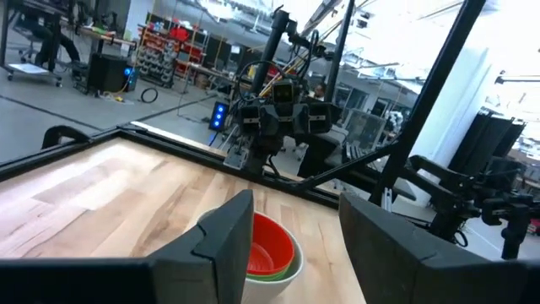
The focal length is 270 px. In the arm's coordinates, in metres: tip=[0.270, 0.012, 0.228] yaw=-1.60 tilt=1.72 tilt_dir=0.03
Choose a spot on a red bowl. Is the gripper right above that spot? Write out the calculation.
Red bowl: pixel (272, 248)
Where the gripper would land: below the picture
Gap right in the picture ≈ 0.044 m
Gap up in the picture ≈ 0.247 m
Picture right, in the arm's axes = (cos(yaw), sin(yaw)) = (cos(-1.60), sin(-1.60)) = (-0.029, -1.000)
Picture up, in the arm's axes = (-sin(yaw), cos(yaw)) = (1.000, -0.029)
Move = gap right × picture right + gap up × picture up = 0.044 × (-0.029, -1.000) + 0.247 × (1.000, -0.029) = (0.246, -0.051) m
Goal = tip + move = (0.270, 0.012) + (0.246, -0.051) = (0.516, -0.039) m
Length of the move = √(0.246² + (-0.051)²) = 0.251 m
Lined up (within 0.02 m)? 0.251 ≥ 0.02, so no
